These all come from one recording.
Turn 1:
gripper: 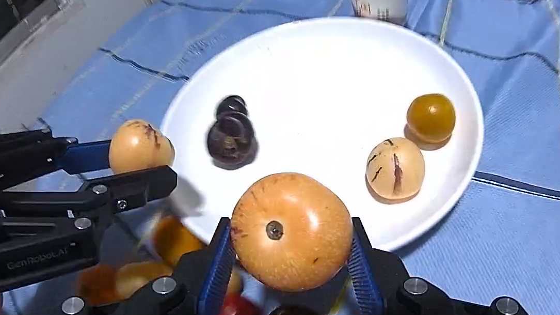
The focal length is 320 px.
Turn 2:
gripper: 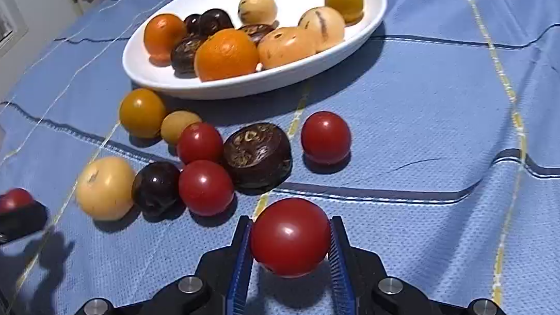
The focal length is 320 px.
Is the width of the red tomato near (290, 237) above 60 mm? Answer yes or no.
no

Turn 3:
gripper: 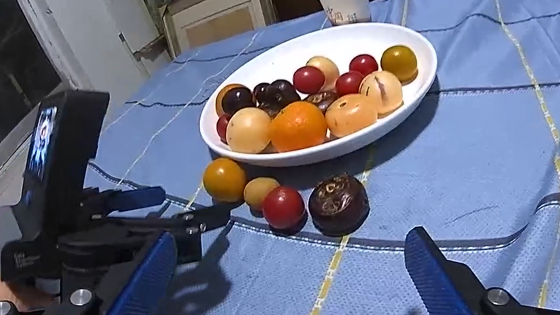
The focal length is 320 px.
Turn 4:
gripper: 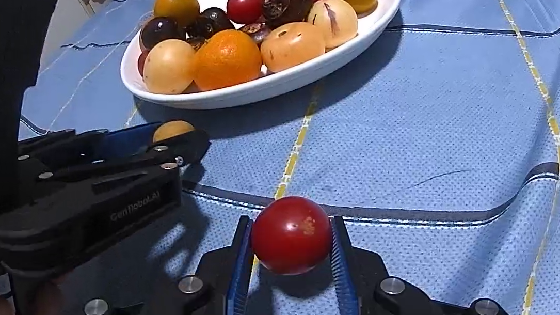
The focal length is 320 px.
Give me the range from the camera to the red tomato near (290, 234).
The scene depth at the red tomato near (290, 234) is 103 mm.

